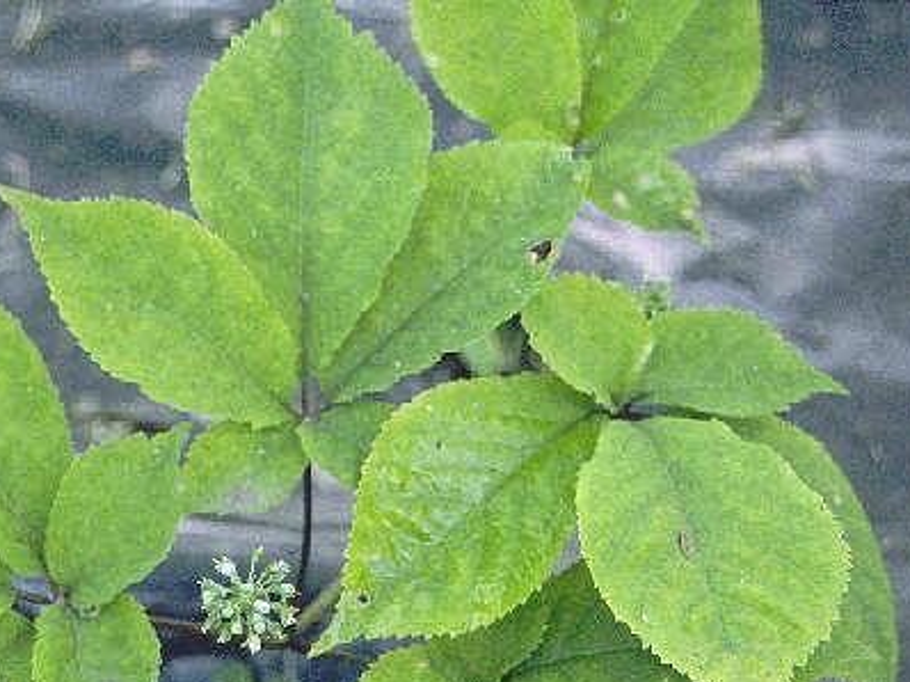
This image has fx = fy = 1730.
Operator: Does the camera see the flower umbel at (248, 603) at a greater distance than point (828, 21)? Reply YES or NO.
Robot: NO
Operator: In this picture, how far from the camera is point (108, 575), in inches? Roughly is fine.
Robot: 17 inches from the camera.
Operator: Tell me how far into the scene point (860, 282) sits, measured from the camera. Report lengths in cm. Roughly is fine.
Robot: About 63 centimeters from the camera.
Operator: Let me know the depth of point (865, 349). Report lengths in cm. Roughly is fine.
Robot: Maybe 62 centimeters.
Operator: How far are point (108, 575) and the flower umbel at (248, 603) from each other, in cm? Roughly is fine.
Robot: 5 centimeters
